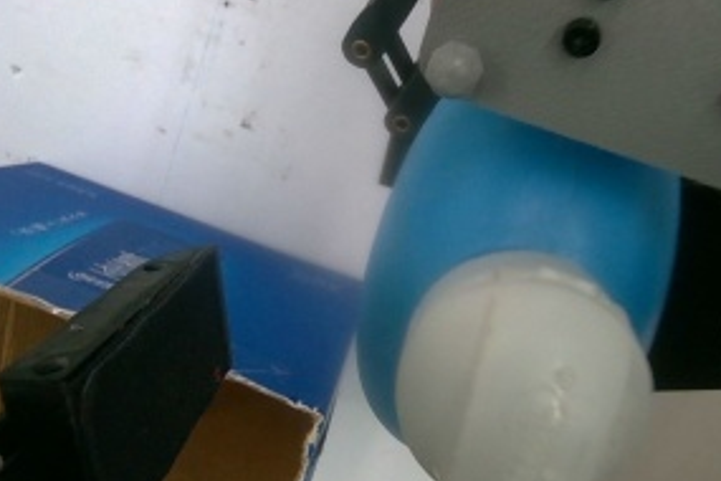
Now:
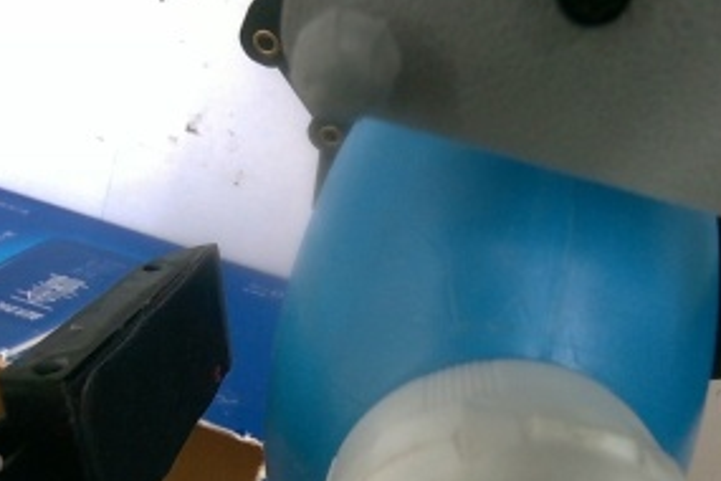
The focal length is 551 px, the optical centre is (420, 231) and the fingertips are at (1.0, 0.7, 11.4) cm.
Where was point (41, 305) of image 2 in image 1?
[115, 277]
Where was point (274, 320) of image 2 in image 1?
[317, 304]
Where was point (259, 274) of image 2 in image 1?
[300, 263]
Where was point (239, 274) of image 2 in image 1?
[283, 263]
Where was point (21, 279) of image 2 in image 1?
[97, 254]
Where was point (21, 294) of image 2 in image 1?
[98, 267]
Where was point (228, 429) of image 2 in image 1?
[283, 395]
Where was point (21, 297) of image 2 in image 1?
[98, 270]
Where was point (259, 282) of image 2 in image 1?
[301, 270]
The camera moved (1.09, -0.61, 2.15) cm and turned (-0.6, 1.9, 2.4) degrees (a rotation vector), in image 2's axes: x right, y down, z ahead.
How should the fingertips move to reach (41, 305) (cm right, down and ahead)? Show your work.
In image 1: (115, 277)
Lens distortion: small
With the camera's turn undone = (115, 277) rotated by (0.6, -1.9, -2.4) degrees = (93, 285)
Disparity in x = 93 - 41 = 52 px
Pixels from centre = 93 - 420 = -327 px
Depth = (focal length × move right - pixels from centre × move ahead) / disparity = (551 × 1.09 - (-327) × 2.15) / 52 = (600.59 - (-703.05)) / 52 = 1303.64 / 52 = 25.1 cm
Right of the camera ≈ -17.5 cm
Down from the camera ≈ 3.4 cm
Offset = (right, down, depth) - fingertips = (-17.5, 3.4, 25.1) - (1.0, 0.7, 11.4) = (-18.5, 2.7, 13.7) cm
Between the fingers? no
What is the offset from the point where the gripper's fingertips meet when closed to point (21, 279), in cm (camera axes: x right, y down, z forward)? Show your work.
In image 1: (97, 254)
Lens distortion: small
With the camera's turn undone = (97, 254) rotated by (0.6, -1.9, -2.4) degrees = (73, 263)
Disparity in x = 73 - 21 = 52 px
Pixels from centre = 73 - 420 = -347 px
Depth = (focal length × move right - pixels from centre × move ahead) / disparity = (551 × 1.09 - (-347) × 2.15) / 52 = (600.59 - (-746.05)) / 52 = 1346.64 / 52 = 25.9 cm
Right of the camera ≈ -18.9 cm
Down from the camera ≈ 2.3 cm
Offset = (right, down, depth) - fingertips = (-18.9, 2.3, 25.9) - (1.0, 0.7, 11.4) = (-19.9, 1.6, 14.5) cm
Between the fingers? no
